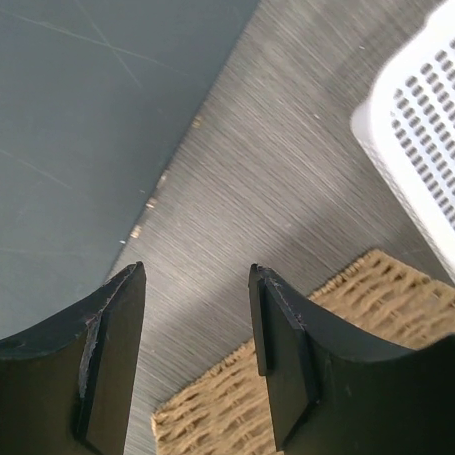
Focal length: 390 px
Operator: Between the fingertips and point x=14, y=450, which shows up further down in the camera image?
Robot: point x=14, y=450
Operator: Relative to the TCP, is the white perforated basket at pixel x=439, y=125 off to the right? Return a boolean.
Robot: true
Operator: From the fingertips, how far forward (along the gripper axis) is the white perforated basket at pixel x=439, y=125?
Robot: 0.197 meters
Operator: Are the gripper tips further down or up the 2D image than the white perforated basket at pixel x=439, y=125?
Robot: down
